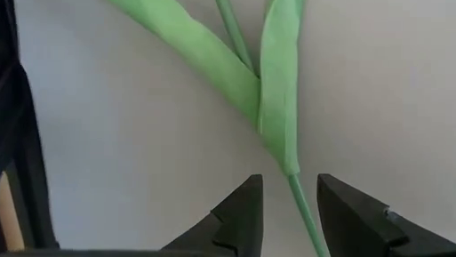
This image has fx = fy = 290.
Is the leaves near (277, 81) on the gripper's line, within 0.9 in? no
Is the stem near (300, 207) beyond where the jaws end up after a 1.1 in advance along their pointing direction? no
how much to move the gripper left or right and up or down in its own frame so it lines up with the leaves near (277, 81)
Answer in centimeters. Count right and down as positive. (-0.5, -3.9)
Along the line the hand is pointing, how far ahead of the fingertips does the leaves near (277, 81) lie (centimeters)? 0.7
